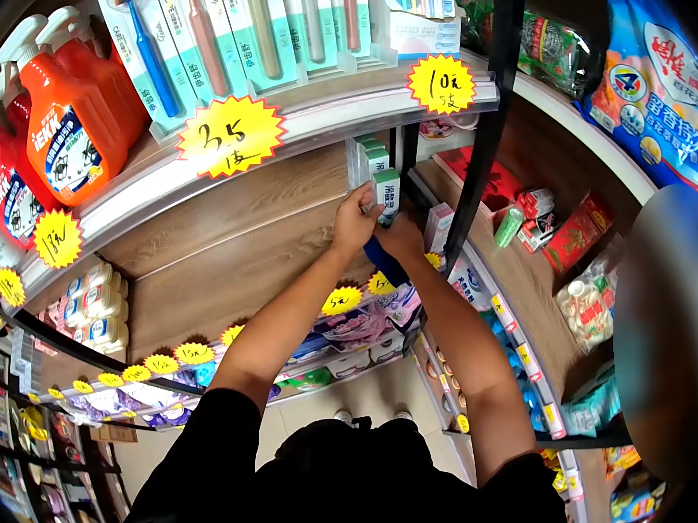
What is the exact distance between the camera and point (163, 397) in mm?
711

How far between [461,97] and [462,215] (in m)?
0.29

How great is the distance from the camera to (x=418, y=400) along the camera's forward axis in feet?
4.53

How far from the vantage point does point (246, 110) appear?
0.20 m

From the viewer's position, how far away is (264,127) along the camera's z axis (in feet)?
0.71

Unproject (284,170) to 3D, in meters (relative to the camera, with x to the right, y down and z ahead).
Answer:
(-0.158, -0.227, 0.630)

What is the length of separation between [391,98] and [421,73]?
49 mm

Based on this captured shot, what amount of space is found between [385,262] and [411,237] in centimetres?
7.1

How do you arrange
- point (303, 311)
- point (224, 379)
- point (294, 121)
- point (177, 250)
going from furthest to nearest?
point (177, 250)
point (303, 311)
point (224, 379)
point (294, 121)

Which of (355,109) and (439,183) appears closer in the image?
(355,109)

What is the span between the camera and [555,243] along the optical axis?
55.1cm

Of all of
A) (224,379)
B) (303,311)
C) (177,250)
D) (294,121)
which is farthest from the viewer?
(177,250)

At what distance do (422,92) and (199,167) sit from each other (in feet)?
0.80

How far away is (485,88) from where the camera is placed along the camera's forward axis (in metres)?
0.27

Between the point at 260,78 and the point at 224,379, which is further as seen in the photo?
the point at 224,379

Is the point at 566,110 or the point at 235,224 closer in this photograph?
the point at 566,110

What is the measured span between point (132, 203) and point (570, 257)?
0.84 meters

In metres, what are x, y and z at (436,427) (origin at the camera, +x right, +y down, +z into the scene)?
(0.500, 0.932, 1.249)

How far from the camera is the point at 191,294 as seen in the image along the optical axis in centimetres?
61.4

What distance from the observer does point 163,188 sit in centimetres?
20.7

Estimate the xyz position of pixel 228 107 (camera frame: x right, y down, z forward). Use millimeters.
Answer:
(-106, -138, 195)

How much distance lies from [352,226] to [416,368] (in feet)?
4.11

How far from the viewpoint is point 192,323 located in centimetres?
57.0
